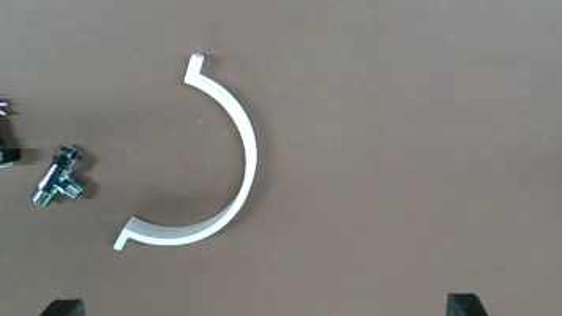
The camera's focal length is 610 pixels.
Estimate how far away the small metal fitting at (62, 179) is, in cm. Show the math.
Physical size ≈ 3.5 cm
Endpoints: (48, 171), (81, 191)
Apparent size = √((81 − 48)² + (191 − 171)²) = 39 px
Distance = focal length × physical size / apparent size = 610 × 3.5 / 39 = 54.7 cm
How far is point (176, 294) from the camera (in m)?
0.585
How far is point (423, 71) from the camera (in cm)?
55.1
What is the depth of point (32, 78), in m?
0.560
